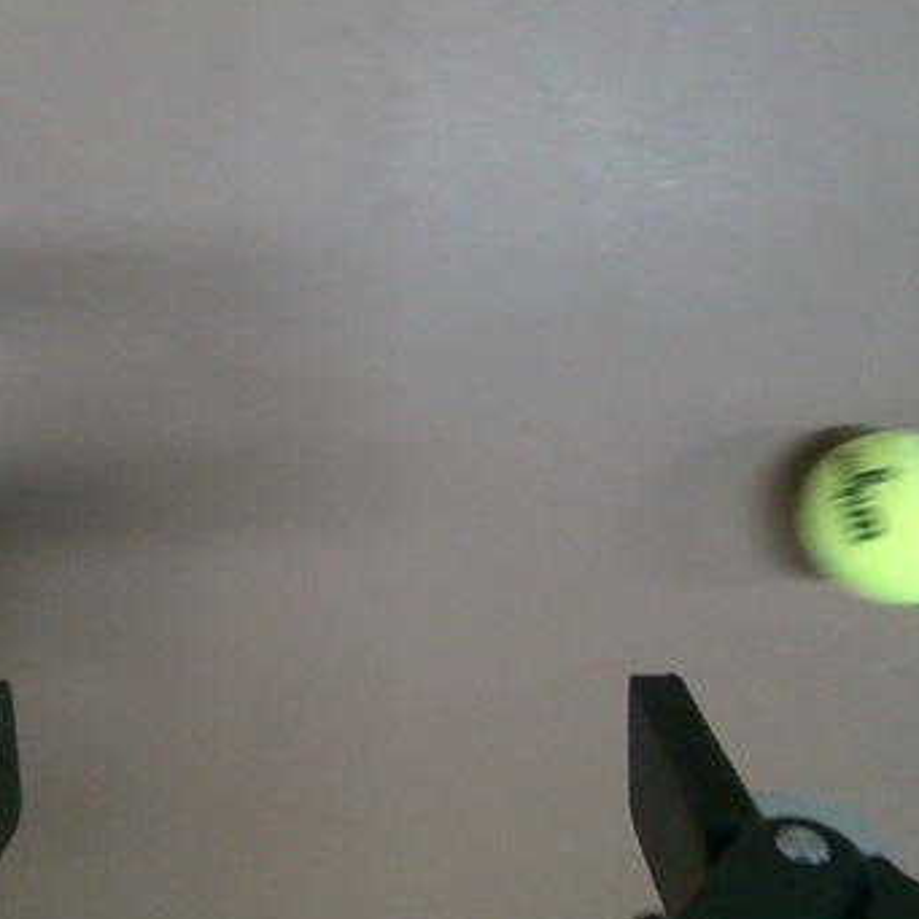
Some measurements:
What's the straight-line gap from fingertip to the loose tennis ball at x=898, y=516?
About 30.0 cm.
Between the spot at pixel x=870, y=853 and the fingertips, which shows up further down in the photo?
The spot at pixel x=870, y=853.
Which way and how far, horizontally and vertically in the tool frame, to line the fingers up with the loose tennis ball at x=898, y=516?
Right by 20.2 cm, then down by 4.0 cm.
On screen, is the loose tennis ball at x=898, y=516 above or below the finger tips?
Above.
